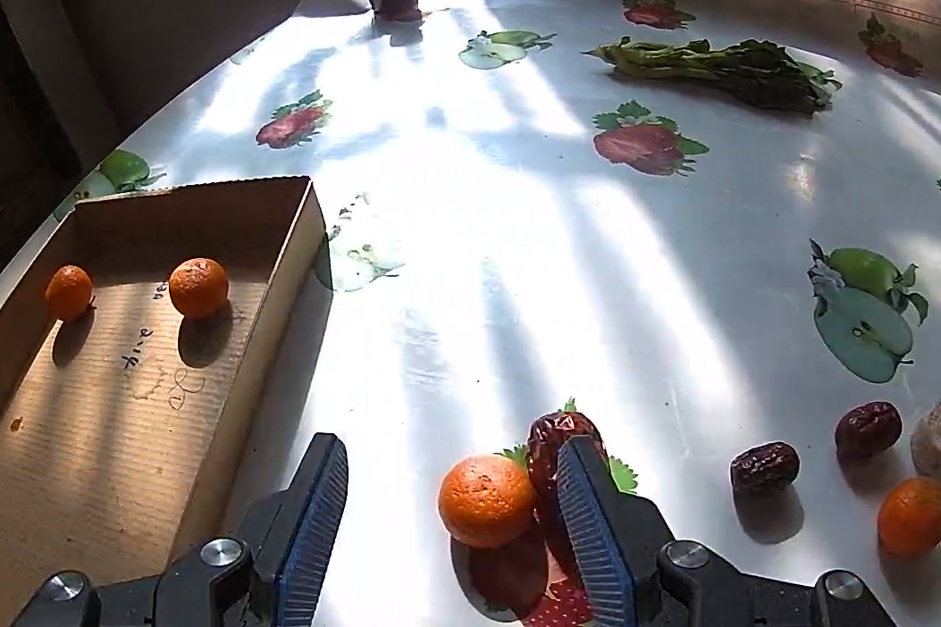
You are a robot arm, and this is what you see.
Jaw opening for the orange at <484, 500>?
Approximately 1.3 inches.
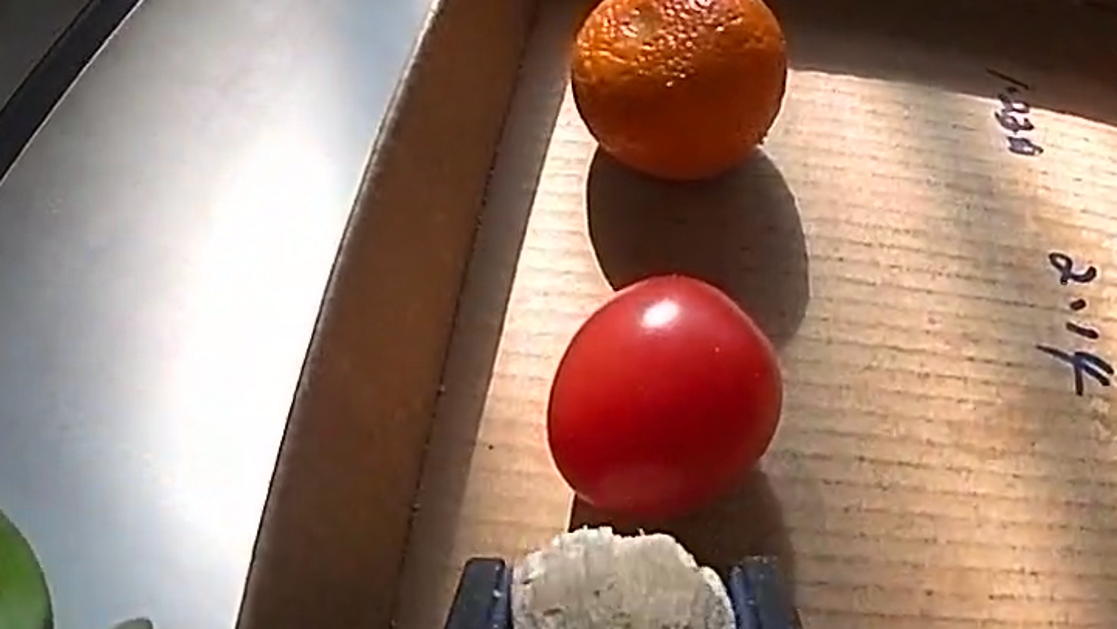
Jaw opening for the red tomato at <668, 389>?
Approximately 1.2 inches.
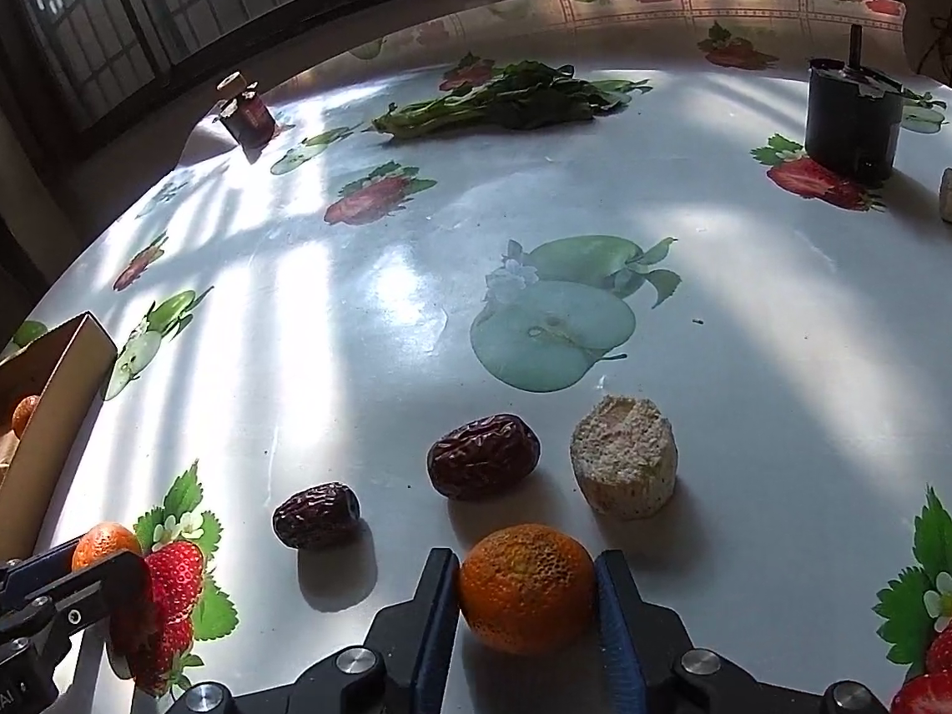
Jaw opening for the beige chunk at <623, 447>?
Approximately 1.1 inches.
